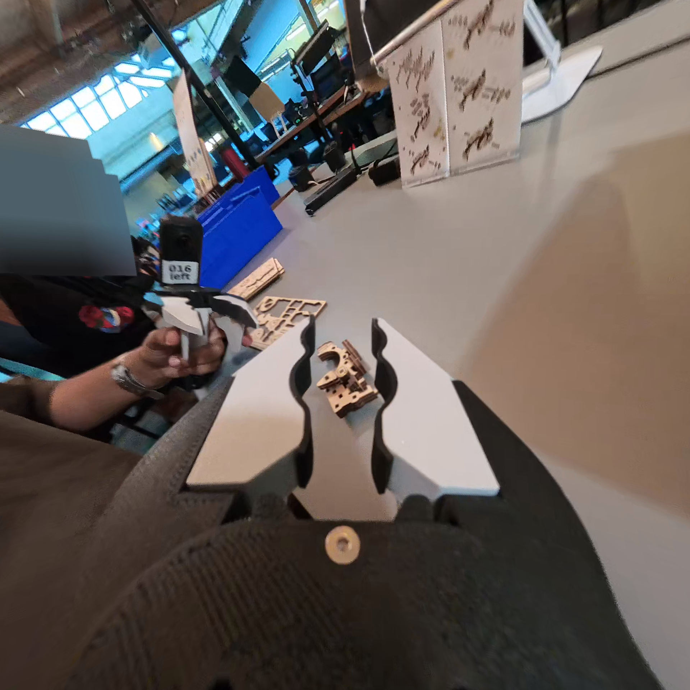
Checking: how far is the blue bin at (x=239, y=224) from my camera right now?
65 cm
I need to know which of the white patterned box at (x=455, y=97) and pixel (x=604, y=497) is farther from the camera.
The white patterned box at (x=455, y=97)
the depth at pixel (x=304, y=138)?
245 cm
